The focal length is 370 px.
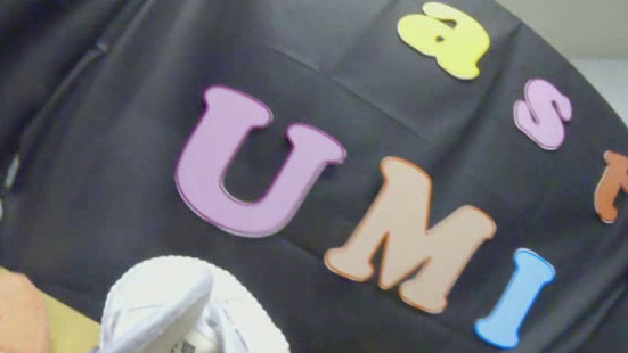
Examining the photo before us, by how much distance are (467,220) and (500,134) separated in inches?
11.04

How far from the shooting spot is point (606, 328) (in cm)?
84.5

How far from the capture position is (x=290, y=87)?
805mm

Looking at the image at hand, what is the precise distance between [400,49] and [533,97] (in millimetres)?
422

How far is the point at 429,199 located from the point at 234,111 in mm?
485

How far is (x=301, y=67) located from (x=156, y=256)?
564mm

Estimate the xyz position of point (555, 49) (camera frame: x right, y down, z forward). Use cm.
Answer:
(76.2, -54.6, 97.8)

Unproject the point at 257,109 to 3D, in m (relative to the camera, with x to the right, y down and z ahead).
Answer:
(-0.119, -0.168, 0.787)

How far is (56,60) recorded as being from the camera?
63.5 cm

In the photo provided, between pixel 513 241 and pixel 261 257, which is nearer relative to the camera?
pixel 261 257

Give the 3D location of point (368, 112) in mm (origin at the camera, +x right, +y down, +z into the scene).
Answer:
(120, -170, 827)

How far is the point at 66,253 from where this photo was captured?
68.5 centimetres

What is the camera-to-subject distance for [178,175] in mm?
750

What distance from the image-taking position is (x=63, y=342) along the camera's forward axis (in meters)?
0.484

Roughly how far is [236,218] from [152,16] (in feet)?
1.977

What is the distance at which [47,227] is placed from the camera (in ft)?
2.229

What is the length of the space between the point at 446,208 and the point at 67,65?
949 millimetres

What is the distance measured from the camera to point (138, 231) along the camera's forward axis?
2.377ft

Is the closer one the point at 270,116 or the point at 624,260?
the point at 270,116

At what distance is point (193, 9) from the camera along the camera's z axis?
784mm
